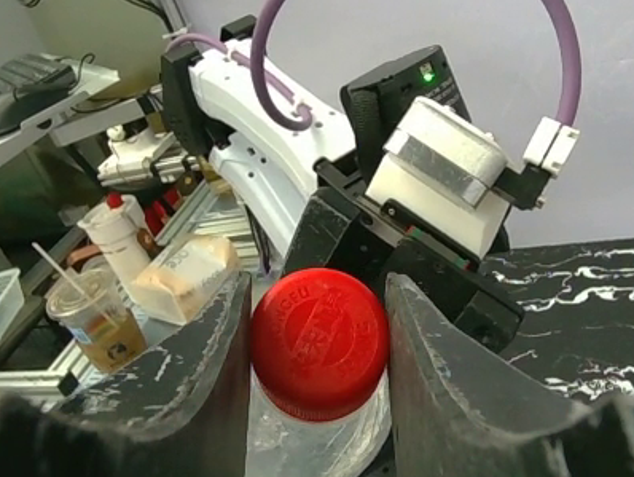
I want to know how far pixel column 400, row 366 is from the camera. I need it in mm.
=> The depth is 117 millimetres.
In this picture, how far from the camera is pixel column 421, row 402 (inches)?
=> About 3.7 inches from the camera.
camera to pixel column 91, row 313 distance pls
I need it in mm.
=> Approximately 839 millimetres.
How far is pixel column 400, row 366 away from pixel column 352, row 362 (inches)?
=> Somewhere around 0.6 inches.
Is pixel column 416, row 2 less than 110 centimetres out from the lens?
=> yes
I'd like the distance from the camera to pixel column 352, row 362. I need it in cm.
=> 13.0 centimetres or so.
